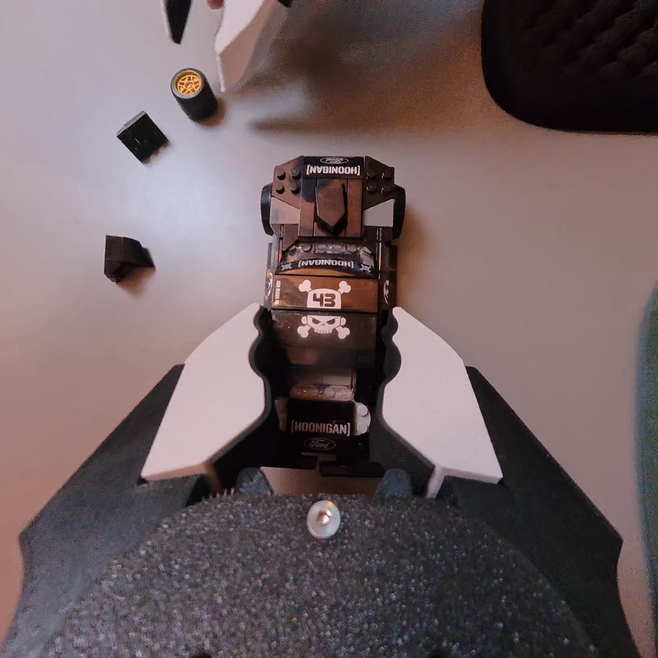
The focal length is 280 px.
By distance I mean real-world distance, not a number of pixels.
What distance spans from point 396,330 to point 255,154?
0.516 feet

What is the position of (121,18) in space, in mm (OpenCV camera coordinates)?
(-151, -226, 201)

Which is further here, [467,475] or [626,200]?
[626,200]

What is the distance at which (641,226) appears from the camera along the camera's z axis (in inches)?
6.49

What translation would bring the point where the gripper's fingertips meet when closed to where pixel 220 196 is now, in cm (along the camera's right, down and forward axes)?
(-6.9, -7.7, 3.7)

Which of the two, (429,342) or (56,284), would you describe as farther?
(56,284)

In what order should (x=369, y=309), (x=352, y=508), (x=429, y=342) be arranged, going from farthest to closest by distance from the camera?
(x=369, y=309)
(x=429, y=342)
(x=352, y=508)

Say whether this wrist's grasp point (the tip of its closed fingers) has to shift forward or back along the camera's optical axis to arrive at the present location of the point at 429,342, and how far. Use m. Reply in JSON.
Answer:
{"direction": "back", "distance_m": 0.042}

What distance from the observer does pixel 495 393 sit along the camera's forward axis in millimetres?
81

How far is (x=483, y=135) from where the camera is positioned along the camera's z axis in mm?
177

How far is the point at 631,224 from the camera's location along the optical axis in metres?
0.165

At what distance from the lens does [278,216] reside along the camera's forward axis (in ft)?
0.474

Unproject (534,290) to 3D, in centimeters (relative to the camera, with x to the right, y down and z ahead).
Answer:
(12.2, -2.3, 16.3)

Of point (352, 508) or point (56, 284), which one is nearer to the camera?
point (352, 508)

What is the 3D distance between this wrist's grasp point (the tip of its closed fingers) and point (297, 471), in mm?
92

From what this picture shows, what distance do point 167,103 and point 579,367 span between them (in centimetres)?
31.1

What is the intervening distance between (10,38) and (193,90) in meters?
0.163

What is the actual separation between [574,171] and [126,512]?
261 millimetres

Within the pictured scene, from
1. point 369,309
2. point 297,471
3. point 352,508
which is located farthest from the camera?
point 297,471

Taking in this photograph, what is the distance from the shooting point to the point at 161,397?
3.02 inches

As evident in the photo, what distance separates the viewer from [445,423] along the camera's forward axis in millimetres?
72

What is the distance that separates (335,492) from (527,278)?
0.167 m

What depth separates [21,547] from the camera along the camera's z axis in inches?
5.92

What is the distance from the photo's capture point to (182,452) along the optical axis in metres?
0.063

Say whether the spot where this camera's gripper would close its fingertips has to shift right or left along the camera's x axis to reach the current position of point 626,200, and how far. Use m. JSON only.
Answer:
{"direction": "right", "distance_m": 0.182}

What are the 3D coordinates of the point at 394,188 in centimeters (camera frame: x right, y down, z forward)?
(3.6, -7.6, 14.9)

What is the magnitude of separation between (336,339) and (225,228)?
0.366 feet
